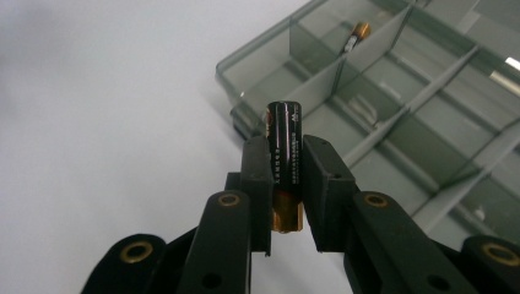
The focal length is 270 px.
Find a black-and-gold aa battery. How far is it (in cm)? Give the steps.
Position in the image: (283, 110)
Opposite edges: (283, 102), (285, 232)
Apparent size = √((285 - 283)² + (232 - 102)²) = 130 px
Actual size ≈ 4.8 cm
Depth = focal length × actual size / apparent size = 270 × 4.8 / 130 = 10.0 cm
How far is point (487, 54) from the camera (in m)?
0.156
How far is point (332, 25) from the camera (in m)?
0.222
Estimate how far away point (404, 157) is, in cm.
17.5
